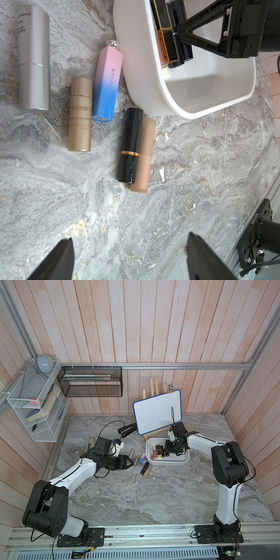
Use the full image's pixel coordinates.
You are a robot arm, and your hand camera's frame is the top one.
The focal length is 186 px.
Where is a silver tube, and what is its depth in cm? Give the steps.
Position in the image: (34, 58)
Edge pixels: (33, 5), (34, 111)
Size in the image = √((34 − 33)² + (111 − 5)²) = 106 px
Physical size ≈ 7.5 cm
Depth = focal length × physical size ÷ size in the image = 186 × 7.5 ÷ 106 = 13.2 cm
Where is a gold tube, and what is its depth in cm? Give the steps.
Position in the image: (80, 113)
Edge pixels: (69, 113), (91, 114)
Size in the image = √((91 − 69)² + (114 − 113)²) = 22 px
Physical size ≈ 2.0 cm
Depth = focal length × physical size ÷ size in the image = 186 × 2.0 ÷ 22 = 16.9 cm
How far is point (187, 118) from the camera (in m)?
0.183
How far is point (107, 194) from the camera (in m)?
0.200
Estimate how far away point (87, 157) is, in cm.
18.7
